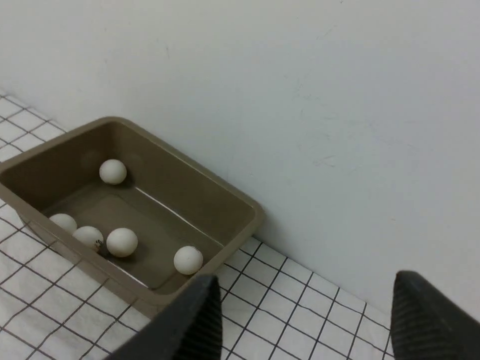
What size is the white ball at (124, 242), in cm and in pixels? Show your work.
Actual span ≈ 4.0 cm
Edges: (106, 242), (137, 242)
Span in the image = 137 - 106 = 31 px
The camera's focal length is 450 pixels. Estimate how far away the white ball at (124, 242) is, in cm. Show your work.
Distance = focal length × actual span / span in the image = 450 × 4.0 / 31 = 58.1 cm
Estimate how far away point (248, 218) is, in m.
0.660
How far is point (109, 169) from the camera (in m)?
0.704
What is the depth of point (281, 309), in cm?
64.9
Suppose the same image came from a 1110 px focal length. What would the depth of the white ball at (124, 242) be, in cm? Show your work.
Distance = focal length × actual span / span in the image = 1110 × 4.0 / 31 = 143.2 cm
